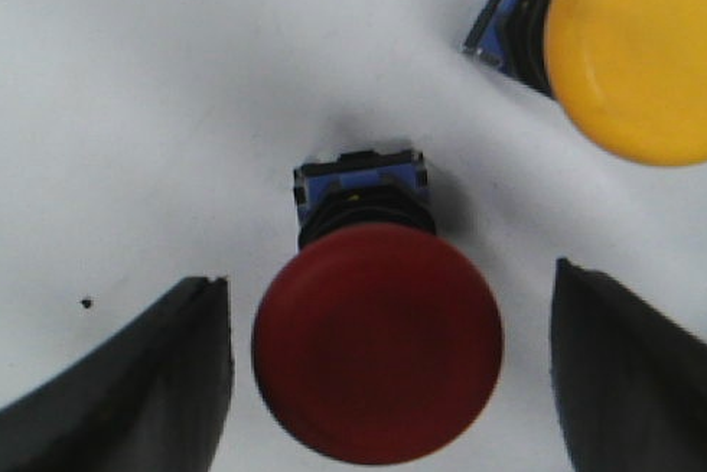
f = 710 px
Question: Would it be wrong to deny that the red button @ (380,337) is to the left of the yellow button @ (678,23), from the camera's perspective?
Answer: yes

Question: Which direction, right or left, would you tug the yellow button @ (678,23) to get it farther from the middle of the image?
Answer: right

